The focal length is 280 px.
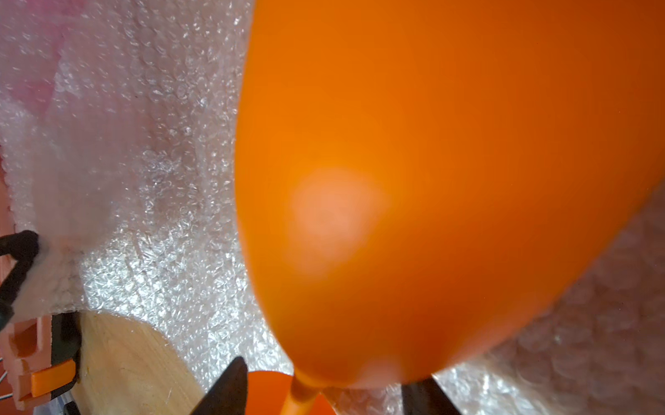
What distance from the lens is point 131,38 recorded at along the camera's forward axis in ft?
0.660

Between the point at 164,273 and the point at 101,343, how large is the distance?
8.18 inches

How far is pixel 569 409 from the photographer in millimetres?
87

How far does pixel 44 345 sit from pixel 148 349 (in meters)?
0.190

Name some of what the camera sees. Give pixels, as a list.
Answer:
- orange goblet (432, 163)

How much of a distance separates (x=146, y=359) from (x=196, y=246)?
0.491 feet

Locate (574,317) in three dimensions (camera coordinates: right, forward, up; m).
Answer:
(0.074, 0.086, -0.032)

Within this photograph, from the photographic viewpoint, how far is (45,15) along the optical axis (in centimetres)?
18.8

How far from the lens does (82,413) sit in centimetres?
38.5

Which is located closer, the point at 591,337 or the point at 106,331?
the point at 591,337

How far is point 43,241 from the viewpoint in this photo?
0.189 m

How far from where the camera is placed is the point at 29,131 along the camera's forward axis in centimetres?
19.4

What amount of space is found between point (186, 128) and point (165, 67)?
4.3 cm

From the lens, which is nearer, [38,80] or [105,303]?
[38,80]

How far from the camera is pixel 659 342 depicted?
0.251 ft

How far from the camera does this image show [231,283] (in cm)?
17.4

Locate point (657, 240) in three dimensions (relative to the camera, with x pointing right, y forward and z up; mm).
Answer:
(87, 76, -8)

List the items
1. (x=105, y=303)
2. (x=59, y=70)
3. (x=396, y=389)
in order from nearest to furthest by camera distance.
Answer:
(x=396, y=389)
(x=59, y=70)
(x=105, y=303)
